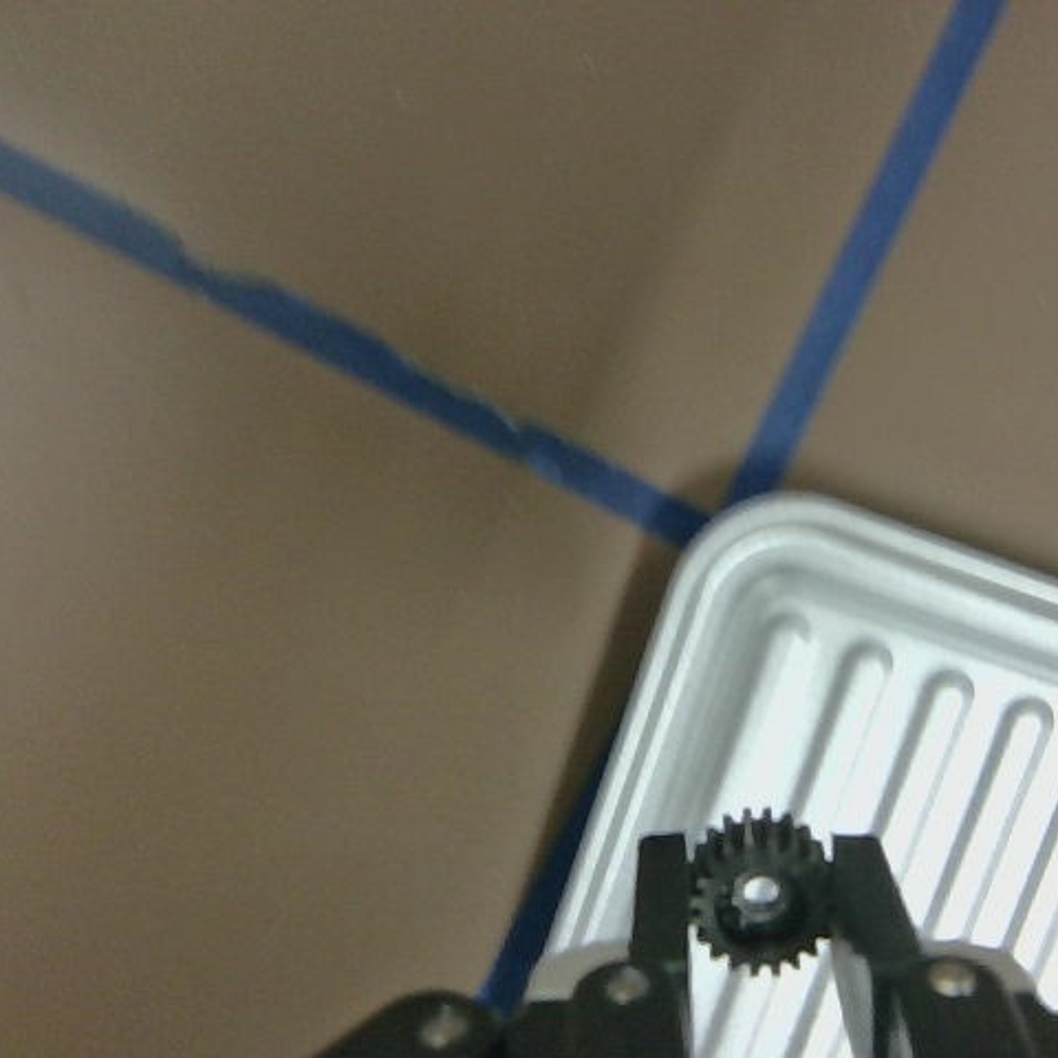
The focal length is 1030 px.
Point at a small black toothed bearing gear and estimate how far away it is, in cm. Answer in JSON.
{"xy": [759, 869], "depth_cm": 14.4}
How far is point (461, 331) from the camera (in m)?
0.222
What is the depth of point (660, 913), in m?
0.129
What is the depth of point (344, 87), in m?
0.215
